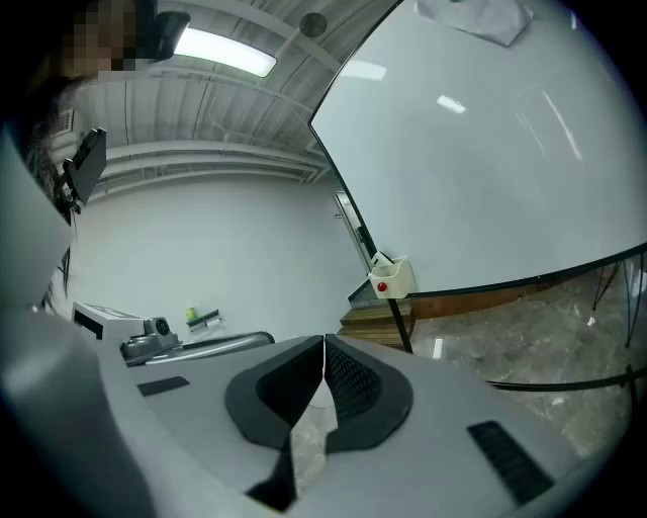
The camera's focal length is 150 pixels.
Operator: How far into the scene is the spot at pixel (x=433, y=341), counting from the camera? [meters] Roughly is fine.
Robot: It's roughly 1.2m from the lens.
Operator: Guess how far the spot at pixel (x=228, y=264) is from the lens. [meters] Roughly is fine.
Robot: I'd estimate 1.4m.
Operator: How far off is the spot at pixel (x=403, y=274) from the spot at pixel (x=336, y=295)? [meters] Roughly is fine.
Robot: I get 1.9m.
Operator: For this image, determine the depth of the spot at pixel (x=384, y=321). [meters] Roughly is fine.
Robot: It's 1.7m away.
